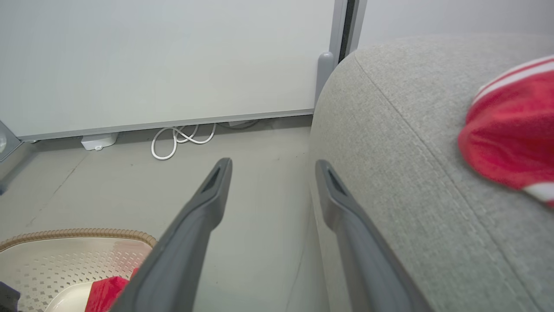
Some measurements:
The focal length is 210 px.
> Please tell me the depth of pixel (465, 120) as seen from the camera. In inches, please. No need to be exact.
About 5in.
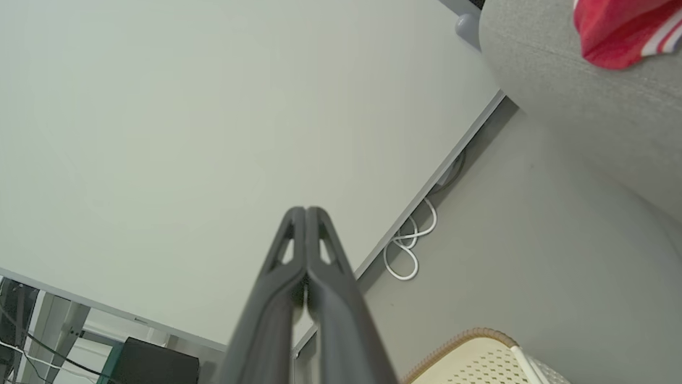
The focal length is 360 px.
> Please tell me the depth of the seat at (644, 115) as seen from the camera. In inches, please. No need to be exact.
About 9in.
